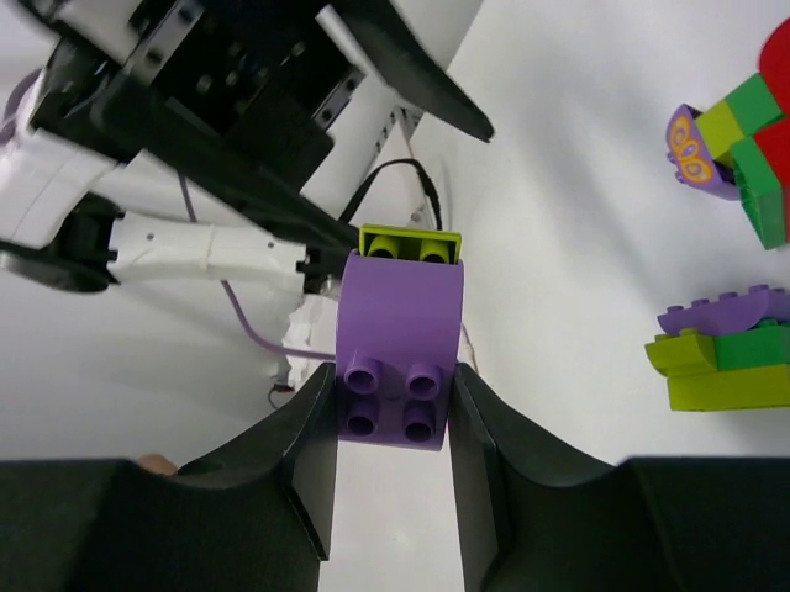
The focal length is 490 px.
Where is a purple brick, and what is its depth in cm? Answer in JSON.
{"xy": [399, 311], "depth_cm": 12.3}
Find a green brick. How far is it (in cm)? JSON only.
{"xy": [763, 345], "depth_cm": 24.3}
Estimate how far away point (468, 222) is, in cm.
55.9
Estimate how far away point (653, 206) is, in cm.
34.4
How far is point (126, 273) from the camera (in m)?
0.485
